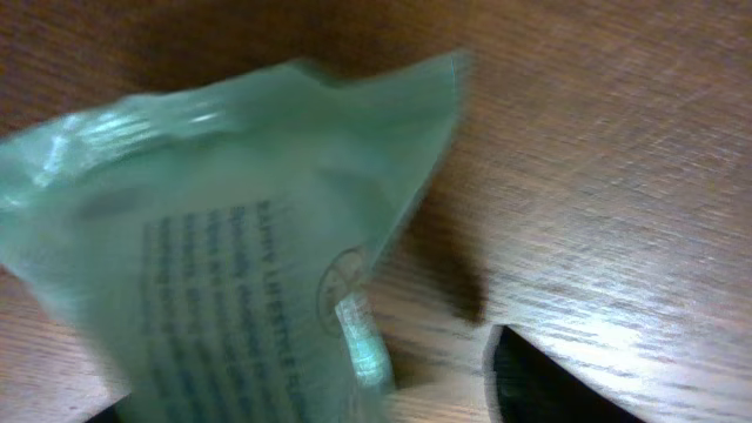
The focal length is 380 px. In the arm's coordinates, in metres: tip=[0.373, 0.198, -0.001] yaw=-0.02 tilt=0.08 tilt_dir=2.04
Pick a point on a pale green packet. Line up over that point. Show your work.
Pale green packet: at (207, 203)
Going straight down, the gripper lands at: (374, 336)
Error right in the picture ≈ -0.034 m
Error up in the picture ≈ 0.039 m
Picture right, in the arm's axes = (cos(yaw), sin(yaw)) = (cos(-0.02), sin(-0.02)) = (1.000, -0.020)
Picture up, in the arm's axes = (-sin(yaw), cos(yaw)) = (0.020, 1.000)
Move = error right × picture right + error up × picture up = -0.034 × (1.000, -0.020) + 0.039 × (0.020, 1.000) = (-0.033, 0.040) m
Goal = tip + move = (0.373, 0.198) + (-0.033, 0.040) = (0.340, 0.238) m
Length of the move = √((-0.033)² + 0.040²) = 0.052 m
Lined up already (within 0.02 m)? 0.052 ≥ 0.02, so no
